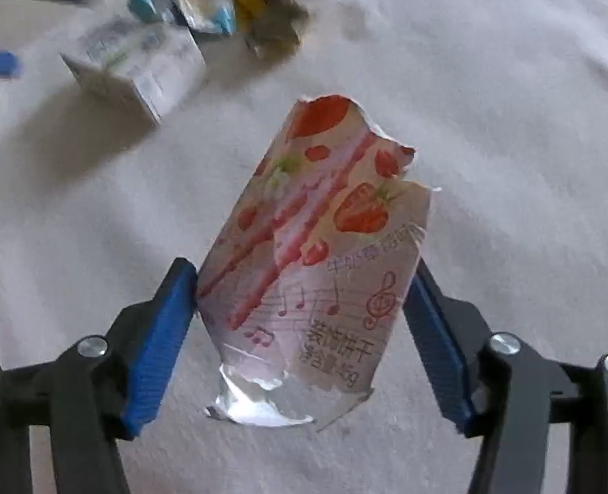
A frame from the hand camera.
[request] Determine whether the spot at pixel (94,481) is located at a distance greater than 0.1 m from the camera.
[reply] nope
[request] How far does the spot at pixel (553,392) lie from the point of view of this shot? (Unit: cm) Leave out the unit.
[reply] 6.8
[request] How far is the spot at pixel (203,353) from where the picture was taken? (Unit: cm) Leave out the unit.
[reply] 17.4
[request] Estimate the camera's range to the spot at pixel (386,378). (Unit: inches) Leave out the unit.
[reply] 6.2
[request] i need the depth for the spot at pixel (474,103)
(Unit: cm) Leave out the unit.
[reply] 20.0
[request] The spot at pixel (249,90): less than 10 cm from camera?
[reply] nope
